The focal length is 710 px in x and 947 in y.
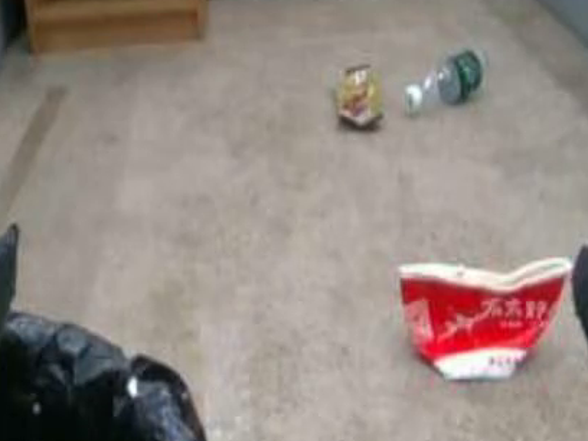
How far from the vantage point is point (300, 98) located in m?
1.33

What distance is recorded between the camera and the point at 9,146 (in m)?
1.21

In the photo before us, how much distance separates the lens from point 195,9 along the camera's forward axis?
5.245 ft

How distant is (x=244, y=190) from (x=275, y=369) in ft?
1.16

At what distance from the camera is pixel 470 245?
91.0 cm

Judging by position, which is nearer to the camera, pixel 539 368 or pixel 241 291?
pixel 539 368

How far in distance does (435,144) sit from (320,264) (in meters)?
0.35

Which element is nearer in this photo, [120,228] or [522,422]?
[522,422]

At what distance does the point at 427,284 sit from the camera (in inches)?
27.83

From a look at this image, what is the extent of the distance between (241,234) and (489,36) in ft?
2.78

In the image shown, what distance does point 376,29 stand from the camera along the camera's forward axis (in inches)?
64.30

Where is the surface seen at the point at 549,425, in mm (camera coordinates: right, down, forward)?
(239, 145, 665)

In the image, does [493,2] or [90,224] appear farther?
[493,2]

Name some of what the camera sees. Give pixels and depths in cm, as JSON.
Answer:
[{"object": "small green-labelled bottle", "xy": [446, 81], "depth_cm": 125.1}, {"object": "gold-brown wrapper", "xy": [358, 97], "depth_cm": 127.4}, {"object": "red-and-white carton", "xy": [482, 316], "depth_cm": 71.5}]

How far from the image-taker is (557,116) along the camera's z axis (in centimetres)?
122.4

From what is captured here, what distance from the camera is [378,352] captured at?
0.75 m

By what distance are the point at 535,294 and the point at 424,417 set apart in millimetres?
143

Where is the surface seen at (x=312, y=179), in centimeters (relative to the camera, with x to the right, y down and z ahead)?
(2.6, -4.5, 106.6)
